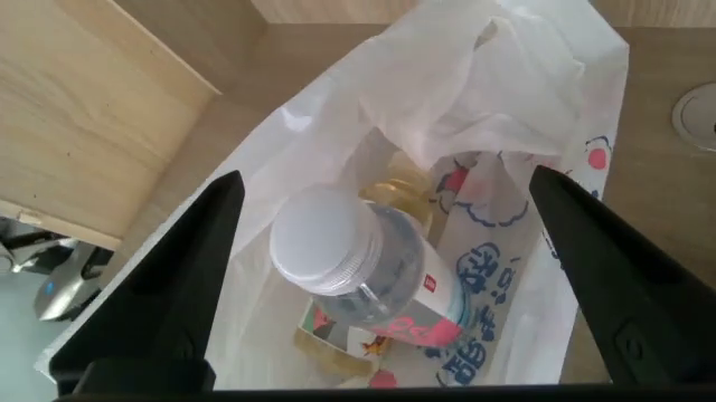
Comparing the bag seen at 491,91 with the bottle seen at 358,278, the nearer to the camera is the bottle.
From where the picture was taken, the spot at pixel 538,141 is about 25.0 cm away.
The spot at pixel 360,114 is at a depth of 22.5 cm.
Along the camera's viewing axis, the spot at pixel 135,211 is 55.8 cm out.
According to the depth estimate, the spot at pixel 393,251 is 15.1 cm from the camera.
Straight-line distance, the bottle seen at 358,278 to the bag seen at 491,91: 18.6 cm.
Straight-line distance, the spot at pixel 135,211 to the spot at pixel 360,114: 48.1 cm.
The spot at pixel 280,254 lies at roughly 13.7 cm from the camera.
